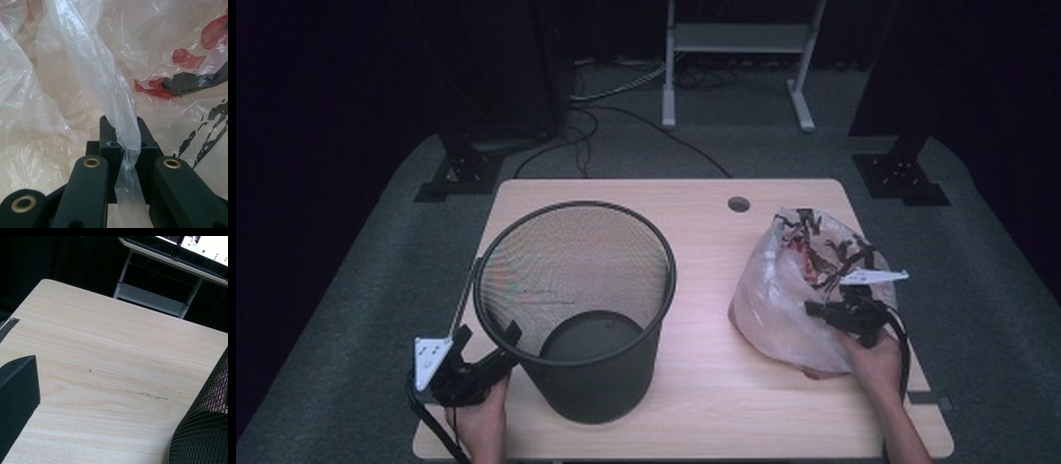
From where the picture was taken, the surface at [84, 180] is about six centimetres away.
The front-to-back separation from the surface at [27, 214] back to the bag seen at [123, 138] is three centimetres.
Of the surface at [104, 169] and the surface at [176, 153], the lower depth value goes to the surface at [104, 169].
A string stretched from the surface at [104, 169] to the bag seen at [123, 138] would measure two centimetres.
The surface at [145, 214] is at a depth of eight centimetres.
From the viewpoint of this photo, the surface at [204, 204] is five centimetres away.
